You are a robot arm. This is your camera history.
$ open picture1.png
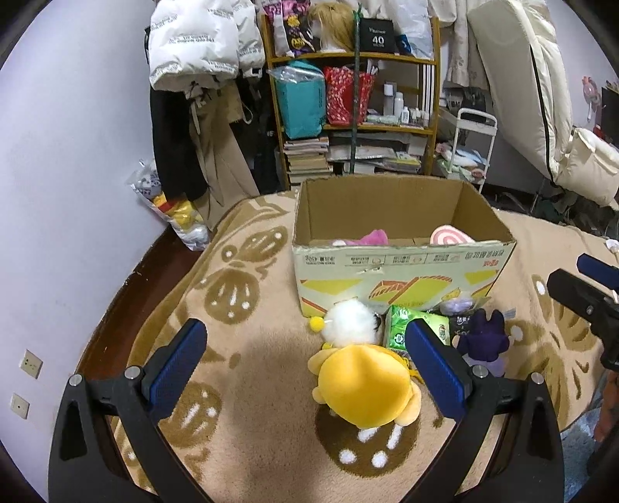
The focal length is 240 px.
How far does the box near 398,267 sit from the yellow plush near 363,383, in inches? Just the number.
4.3

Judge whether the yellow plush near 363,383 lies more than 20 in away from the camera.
no

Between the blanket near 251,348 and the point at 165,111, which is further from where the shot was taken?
point at 165,111

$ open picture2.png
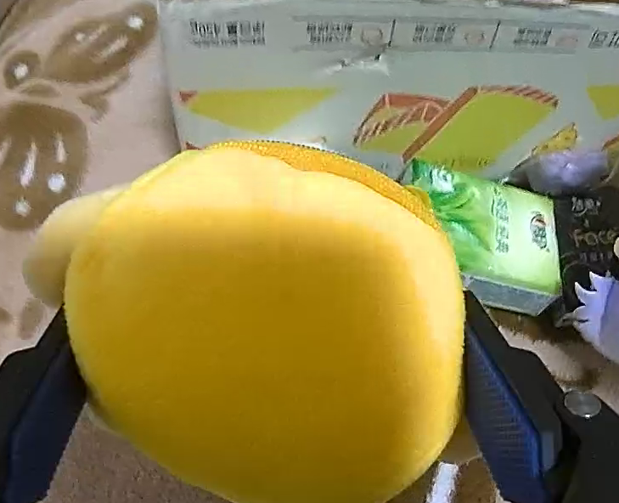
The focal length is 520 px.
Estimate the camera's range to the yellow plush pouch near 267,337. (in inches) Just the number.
3.6

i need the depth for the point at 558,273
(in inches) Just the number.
8.3

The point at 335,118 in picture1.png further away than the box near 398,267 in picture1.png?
yes

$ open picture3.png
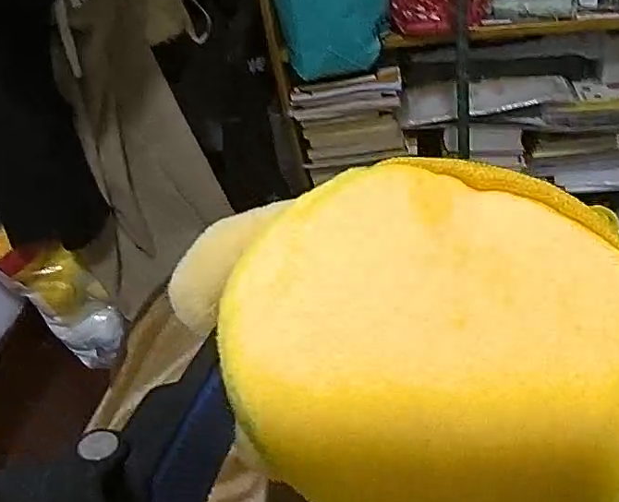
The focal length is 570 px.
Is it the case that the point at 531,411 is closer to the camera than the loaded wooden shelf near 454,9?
yes

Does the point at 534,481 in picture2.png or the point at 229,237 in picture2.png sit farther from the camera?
point at 229,237 in picture2.png

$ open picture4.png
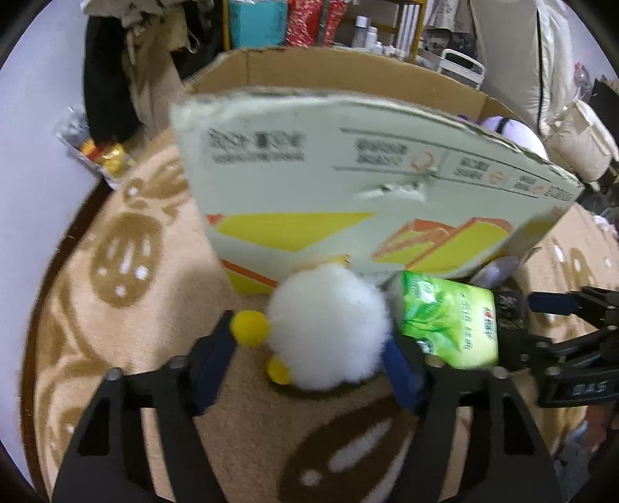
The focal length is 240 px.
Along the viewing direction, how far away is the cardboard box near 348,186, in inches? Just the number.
2.9

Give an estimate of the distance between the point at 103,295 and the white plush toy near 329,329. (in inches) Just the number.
7.2

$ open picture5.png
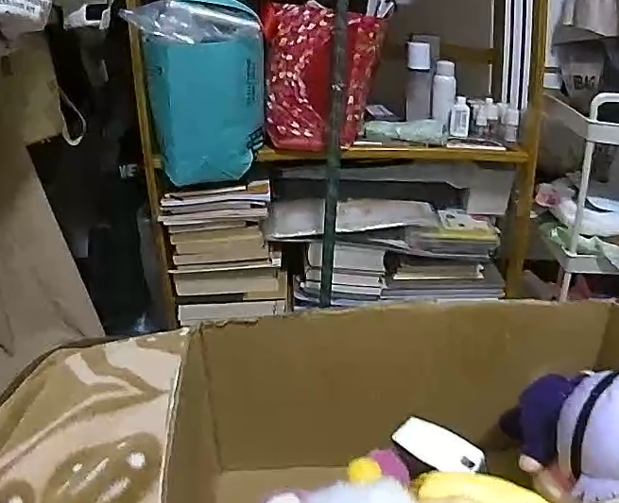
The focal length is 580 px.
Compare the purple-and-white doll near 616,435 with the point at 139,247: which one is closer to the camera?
purple-and-white doll near 616,435

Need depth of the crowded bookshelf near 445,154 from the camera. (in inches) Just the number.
39.4

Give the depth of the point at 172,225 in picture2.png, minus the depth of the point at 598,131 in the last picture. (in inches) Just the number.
-28.7

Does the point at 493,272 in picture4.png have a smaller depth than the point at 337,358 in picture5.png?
yes

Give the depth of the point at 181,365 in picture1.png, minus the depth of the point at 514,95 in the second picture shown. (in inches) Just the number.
-5.0

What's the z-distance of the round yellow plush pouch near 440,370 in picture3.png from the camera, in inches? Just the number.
3.5

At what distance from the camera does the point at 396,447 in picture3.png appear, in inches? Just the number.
3.4

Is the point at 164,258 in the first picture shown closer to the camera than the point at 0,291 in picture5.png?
no

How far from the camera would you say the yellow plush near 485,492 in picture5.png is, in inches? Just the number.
8.1

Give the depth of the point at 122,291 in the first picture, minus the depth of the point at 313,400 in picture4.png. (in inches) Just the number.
28.0

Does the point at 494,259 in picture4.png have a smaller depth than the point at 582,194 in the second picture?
yes

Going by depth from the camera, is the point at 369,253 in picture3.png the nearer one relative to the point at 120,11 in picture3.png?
yes

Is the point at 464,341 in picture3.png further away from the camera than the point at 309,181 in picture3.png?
no

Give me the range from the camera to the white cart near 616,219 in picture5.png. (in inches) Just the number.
36.1

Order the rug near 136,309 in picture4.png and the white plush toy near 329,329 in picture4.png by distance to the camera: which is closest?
white plush toy

